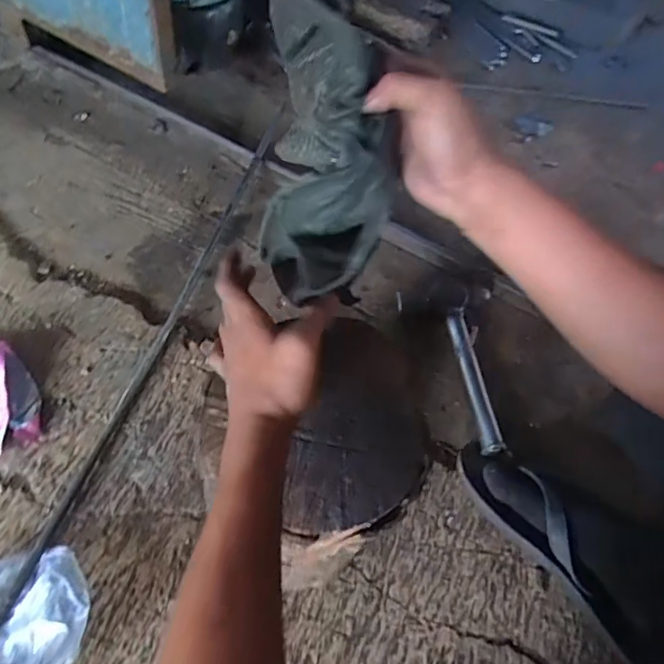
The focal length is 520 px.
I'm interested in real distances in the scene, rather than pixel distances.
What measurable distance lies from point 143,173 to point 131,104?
0.200 metres

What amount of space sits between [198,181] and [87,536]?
551 millimetres

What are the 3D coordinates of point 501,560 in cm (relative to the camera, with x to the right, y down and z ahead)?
(18.3, 24.8, 59.1)

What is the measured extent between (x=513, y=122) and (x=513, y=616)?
32.90 inches

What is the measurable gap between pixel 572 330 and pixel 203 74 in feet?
2.937

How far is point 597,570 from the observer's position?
53.6cm

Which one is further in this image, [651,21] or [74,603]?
[651,21]

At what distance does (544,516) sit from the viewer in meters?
0.568

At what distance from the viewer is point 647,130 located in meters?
1.109

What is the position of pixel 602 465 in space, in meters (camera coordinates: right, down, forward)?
(0.300, 0.147, 0.602)

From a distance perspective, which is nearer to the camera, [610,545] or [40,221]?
[610,545]

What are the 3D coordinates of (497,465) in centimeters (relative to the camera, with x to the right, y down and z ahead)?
(18.7, 15.0, 60.9)

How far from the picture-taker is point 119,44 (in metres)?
0.835

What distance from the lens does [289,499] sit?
402mm

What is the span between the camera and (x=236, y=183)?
851 mm

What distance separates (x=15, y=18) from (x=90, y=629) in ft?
3.373

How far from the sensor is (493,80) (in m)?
1.085

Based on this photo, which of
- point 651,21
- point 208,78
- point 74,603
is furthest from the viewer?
point 651,21

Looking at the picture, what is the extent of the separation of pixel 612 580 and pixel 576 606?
0.067 metres

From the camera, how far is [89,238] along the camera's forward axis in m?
0.767

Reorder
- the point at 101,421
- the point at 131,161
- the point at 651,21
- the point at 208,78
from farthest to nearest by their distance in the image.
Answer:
the point at 651,21 → the point at 208,78 → the point at 131,161 → the point at 101,421

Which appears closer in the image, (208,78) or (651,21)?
(208,78)

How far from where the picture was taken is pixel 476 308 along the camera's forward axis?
0.750 meters
